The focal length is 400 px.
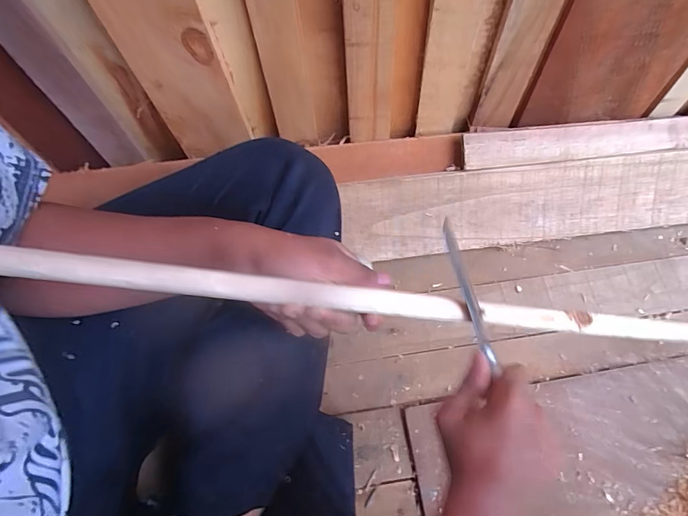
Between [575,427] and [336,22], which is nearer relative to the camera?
[336,22]

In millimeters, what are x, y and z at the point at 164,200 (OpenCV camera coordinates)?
(-178, -58, 433)

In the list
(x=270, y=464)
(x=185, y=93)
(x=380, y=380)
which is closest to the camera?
(x=270, y=464)

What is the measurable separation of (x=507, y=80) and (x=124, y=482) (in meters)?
0.620

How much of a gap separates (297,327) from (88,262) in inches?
6.03

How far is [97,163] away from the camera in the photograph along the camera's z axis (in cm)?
56.2

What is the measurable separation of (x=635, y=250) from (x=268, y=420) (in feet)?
1.960

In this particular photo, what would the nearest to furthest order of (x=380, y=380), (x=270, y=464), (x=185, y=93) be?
(x=270, y=464)
(x=185, y=93)
(x=380, y=380)

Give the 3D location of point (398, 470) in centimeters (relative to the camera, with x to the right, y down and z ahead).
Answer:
(7.1, 26.9, 50.4)

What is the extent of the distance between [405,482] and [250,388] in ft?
0.762

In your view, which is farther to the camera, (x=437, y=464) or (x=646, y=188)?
(x=646, y=188)

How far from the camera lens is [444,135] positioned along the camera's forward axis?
571 mm

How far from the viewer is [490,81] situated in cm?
50.8

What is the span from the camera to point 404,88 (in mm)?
510

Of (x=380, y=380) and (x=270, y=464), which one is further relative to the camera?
(x=380, y=380)

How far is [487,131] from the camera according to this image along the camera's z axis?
1.797ft

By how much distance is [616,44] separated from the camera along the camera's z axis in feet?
1.537

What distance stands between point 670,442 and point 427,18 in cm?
61.1

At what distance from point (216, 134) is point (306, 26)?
0.173 metres

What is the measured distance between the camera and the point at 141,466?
0.413 metres

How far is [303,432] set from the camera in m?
0.438

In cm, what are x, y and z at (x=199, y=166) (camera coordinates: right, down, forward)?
(-14.7, -9.5, 44.1)

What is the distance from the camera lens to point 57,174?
0.550 meters
